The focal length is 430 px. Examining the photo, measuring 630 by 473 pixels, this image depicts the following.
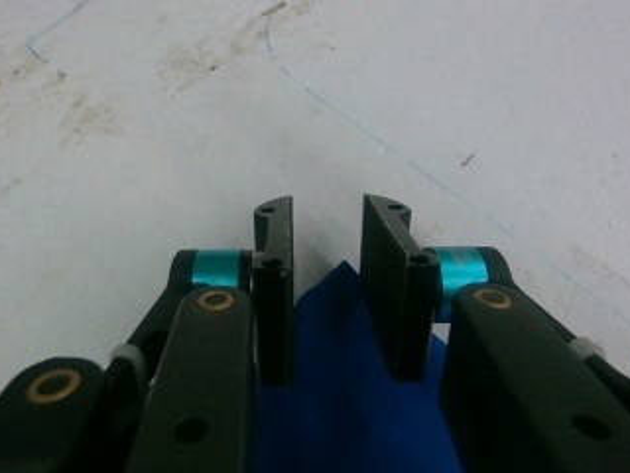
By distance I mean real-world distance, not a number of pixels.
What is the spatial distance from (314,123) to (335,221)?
34 mm

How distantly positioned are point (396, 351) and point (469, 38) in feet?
0.37

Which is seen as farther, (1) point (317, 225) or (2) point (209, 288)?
(1) point (317, 225)

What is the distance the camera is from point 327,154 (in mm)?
127

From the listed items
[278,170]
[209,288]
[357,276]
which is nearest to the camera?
[209,288]

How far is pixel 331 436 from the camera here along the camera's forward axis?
9.1 centimetres

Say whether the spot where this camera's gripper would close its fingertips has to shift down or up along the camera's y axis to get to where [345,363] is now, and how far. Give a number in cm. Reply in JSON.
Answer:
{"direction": "down", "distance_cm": 1.9}

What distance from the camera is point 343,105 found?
13.4cm

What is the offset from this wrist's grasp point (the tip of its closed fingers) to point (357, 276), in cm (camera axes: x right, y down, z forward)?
(0.9, 0.1, -0.8)

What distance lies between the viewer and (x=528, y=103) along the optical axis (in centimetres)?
13.5

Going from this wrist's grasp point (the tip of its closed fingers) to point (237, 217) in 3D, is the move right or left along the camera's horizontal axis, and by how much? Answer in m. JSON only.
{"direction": "left", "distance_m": 0.023}

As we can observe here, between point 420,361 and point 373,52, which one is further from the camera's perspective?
point 373,52

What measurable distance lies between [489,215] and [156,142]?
0.10m

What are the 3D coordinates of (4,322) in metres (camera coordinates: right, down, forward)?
(-0.082, 0.023, 0.107)

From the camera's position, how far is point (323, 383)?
0.306 feet

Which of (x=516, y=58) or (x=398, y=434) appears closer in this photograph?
(x=398, y=434)

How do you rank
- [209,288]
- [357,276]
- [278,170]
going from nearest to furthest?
[209,288] → [357,276] → [278,170]

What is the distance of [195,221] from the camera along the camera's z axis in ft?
0.39

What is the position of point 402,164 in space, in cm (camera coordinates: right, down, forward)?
(2.5, -2.1, 12.6)

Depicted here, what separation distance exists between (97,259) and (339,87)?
8.9cm

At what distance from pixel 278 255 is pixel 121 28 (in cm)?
12.0

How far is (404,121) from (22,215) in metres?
0.12

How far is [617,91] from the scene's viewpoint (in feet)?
0.45

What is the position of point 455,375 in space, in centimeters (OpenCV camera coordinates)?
(2.4, 2.3, 7.4)

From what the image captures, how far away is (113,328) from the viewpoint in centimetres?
10.7

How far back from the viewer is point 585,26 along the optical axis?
14.7 cm

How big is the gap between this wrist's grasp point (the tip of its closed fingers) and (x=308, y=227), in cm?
1.2
